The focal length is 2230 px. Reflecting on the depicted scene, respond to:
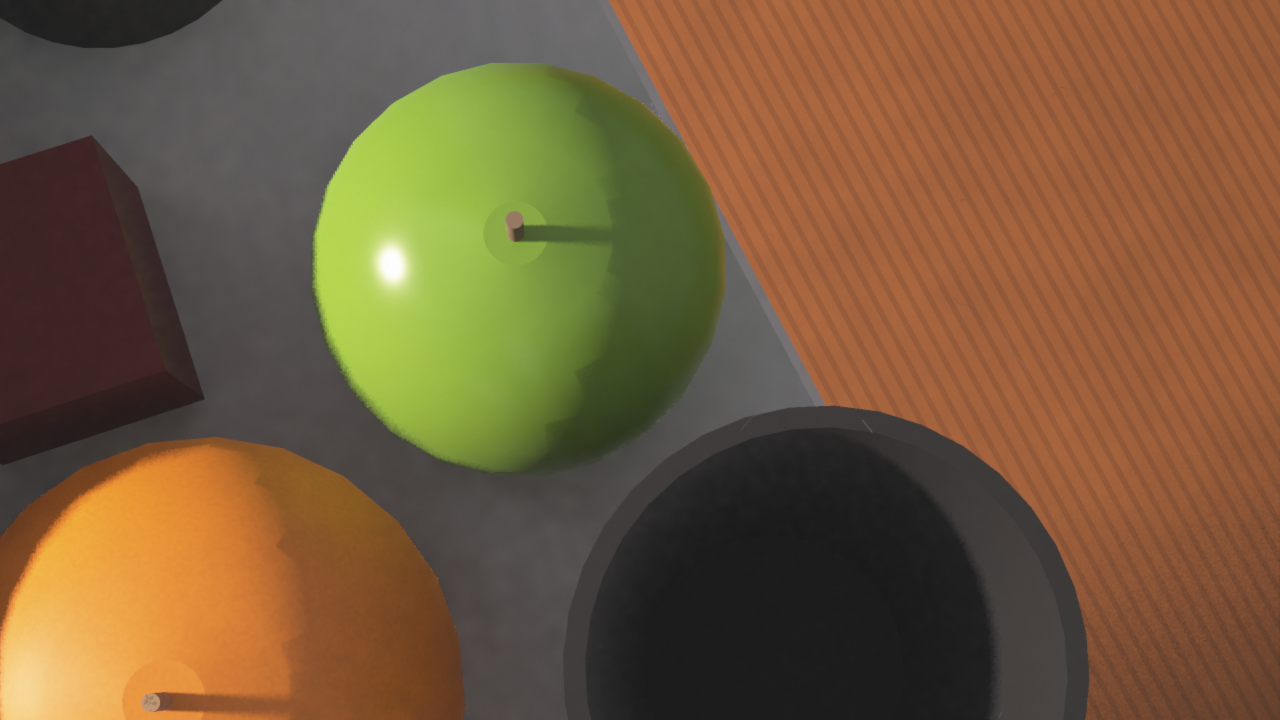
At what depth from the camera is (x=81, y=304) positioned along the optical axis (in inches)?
13.53

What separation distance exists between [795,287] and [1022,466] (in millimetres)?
161

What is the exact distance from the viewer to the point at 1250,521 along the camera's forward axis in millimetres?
1246

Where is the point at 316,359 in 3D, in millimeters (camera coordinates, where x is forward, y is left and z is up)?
(383, 55, 0)

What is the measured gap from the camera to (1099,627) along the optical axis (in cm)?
123.5

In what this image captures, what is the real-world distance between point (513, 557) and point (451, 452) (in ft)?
0.137

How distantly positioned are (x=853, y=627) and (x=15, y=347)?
0.472ft

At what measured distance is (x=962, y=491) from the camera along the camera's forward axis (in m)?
0.311

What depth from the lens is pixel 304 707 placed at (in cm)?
30.7

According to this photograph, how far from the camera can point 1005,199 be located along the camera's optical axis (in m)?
1.266

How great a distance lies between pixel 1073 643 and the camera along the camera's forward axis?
0.992 ft

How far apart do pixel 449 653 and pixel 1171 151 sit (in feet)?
3.317

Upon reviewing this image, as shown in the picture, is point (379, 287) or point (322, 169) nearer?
point (379, 287)

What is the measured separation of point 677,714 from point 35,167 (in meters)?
0.137

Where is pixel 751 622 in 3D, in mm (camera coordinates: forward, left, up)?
(375, -19, -44)

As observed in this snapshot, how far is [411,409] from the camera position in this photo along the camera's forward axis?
33.7cm

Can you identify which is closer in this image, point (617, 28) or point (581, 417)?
point (581, 417)

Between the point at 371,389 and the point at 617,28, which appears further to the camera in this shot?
the point at 617,28

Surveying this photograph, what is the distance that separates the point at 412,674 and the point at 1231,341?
1.010 meters

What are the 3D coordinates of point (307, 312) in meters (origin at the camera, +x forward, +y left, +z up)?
(0.384, 0.057, 0.008)

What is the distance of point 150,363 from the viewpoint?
0.343 metres
